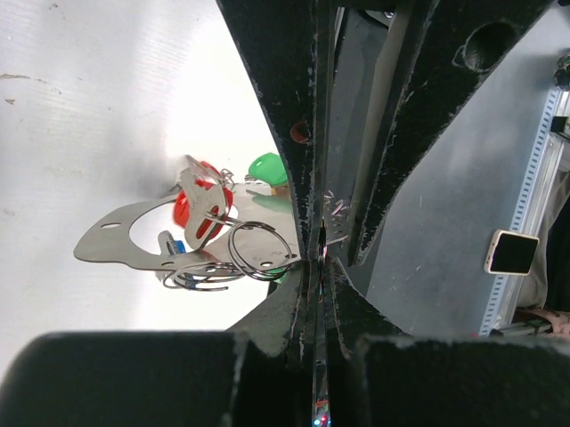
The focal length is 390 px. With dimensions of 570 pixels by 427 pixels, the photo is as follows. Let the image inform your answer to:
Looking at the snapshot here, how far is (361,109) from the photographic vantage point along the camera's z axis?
43.5 cm

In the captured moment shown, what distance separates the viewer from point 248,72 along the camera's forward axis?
3.01 inches

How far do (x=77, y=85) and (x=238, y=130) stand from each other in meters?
0.13

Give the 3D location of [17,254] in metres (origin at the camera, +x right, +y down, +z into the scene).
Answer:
(-0.198, 0.031, 0.306)

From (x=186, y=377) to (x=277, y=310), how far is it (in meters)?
0.06

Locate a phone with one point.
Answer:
(511, 253)

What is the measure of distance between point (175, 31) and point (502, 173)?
55.1 centimetres

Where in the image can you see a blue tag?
(178, 245)

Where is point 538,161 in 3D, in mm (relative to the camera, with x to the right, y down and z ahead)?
(471, -97, 671)

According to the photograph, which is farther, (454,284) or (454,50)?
(454,284)

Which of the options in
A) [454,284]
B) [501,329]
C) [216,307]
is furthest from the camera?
[501,329]

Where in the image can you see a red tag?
(181, 211)

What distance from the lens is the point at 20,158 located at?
0.29 m

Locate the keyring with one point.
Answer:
(116,241)

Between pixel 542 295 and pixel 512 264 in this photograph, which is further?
pixel 542 295

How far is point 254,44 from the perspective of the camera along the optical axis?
7.1cm

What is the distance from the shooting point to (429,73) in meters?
0.07

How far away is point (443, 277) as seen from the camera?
597 mm

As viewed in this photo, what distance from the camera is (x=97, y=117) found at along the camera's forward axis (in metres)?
0.31

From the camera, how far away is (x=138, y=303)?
0.36 m

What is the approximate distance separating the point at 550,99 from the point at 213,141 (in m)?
0.63

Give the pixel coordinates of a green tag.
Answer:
(268, 168)
